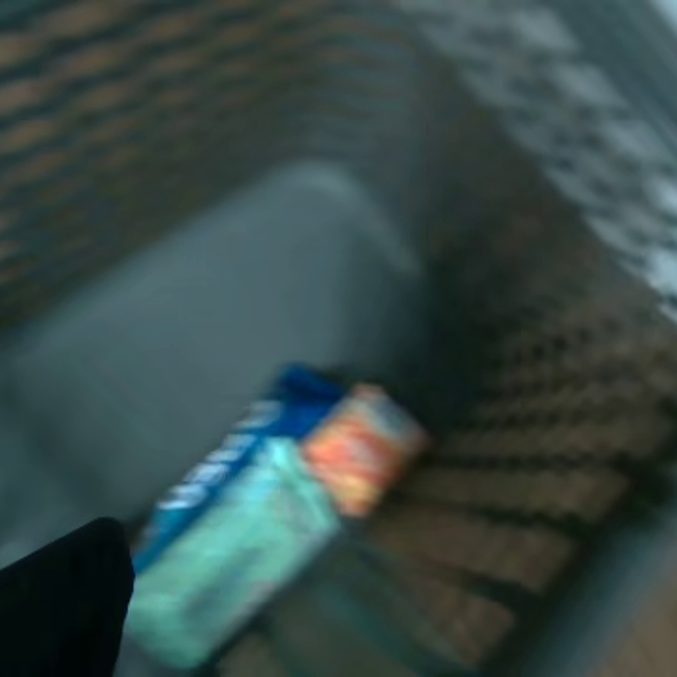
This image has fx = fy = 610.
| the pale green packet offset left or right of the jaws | left: 94 mm |
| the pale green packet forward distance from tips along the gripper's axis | 186 mm |
